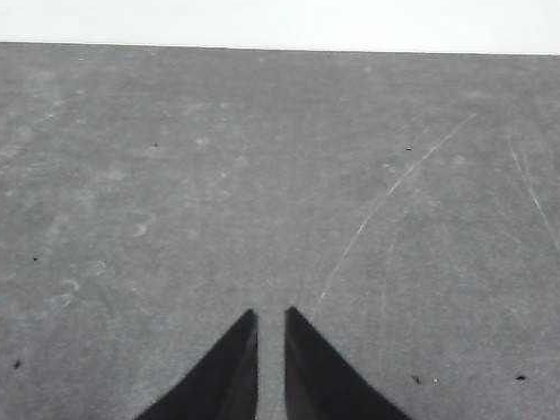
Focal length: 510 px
Point (381,130) has a depth from the camera of 492 millimeters.
Point (525,417) has a depth from the camera of 240 millimeters.
Point (409,337) has a depth from the camera of 277 millimeters.
Point (78,174) has a depth from the camera of 400 millimeters.
